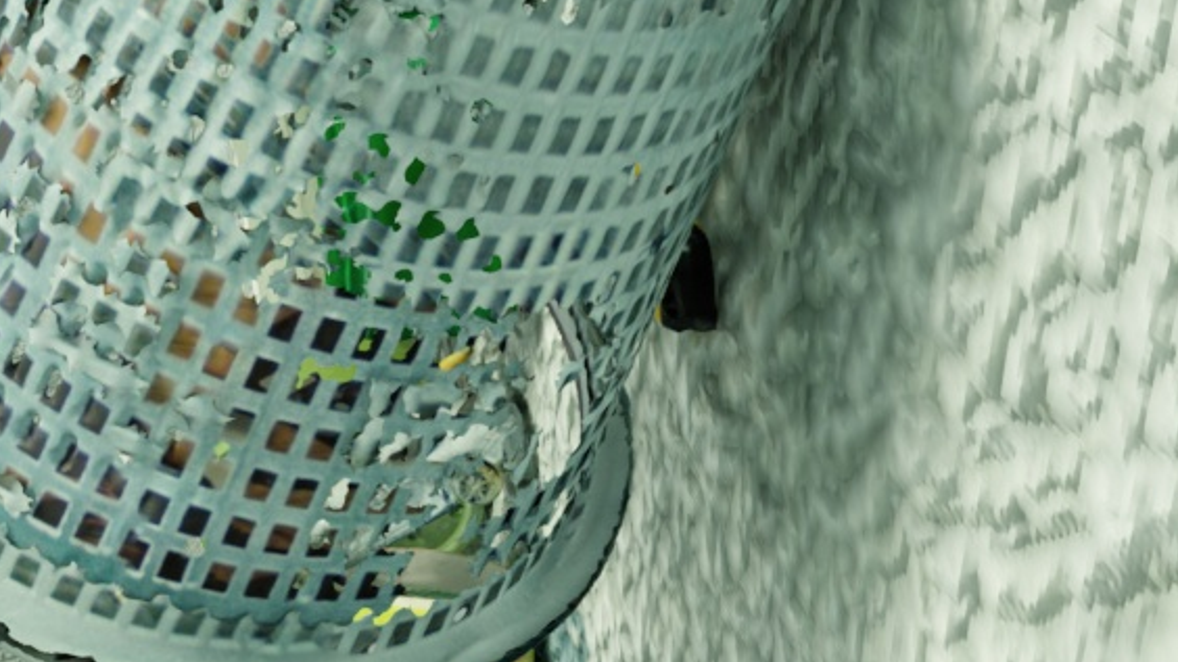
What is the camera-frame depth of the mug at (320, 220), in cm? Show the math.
Edges: (339, 112), (339, 299)
True span parallel to the image plane ≈ 7.8 cm
Span in the image = 299 − 112 = 187 px
Focal length ≈ 1920 px
Depth = focal length × true span ÷ span in the image = 1920 × 7.8 ÷ 187 = 80.1 cm
